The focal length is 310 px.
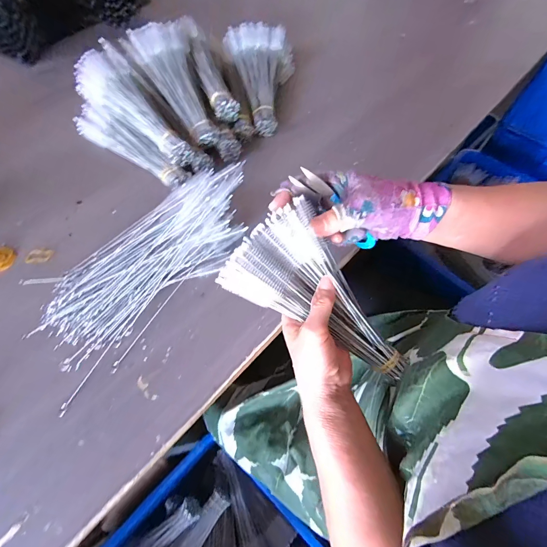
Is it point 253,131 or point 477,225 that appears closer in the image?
point 477,225

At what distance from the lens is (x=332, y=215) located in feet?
0.938

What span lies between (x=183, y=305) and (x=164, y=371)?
0.277 feet

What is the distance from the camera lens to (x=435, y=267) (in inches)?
18.38

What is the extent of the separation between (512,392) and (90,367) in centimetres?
41.6

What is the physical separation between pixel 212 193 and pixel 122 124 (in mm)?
230

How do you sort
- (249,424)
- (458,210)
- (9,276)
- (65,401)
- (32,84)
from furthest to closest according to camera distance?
1. (32,84)
2. (249,424)
3. (9,276)
4. (65,401)
5. (458,210)

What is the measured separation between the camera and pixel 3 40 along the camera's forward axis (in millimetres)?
593

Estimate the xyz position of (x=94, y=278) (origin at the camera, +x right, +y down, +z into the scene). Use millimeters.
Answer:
(-231, 7, 398)

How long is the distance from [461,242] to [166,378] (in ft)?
1.199

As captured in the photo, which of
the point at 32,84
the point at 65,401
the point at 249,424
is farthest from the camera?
the point at 32,84

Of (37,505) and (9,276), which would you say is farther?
(9,276)

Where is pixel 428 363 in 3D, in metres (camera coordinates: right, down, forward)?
(0.135, 0.079, 0.269)

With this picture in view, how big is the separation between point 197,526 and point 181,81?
2.914 ft

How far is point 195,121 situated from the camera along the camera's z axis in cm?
49.1

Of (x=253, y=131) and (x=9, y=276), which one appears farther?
(x=253, y=131)

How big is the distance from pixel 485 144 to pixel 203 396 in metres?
0.975

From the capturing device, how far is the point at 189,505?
65.5 cm

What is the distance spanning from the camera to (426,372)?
0.261 meters

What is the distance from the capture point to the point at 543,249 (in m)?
0.302

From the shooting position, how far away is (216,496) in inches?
27.05

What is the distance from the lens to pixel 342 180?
306 millimetres

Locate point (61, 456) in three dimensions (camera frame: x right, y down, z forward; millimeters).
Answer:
(-227, 196, 329)
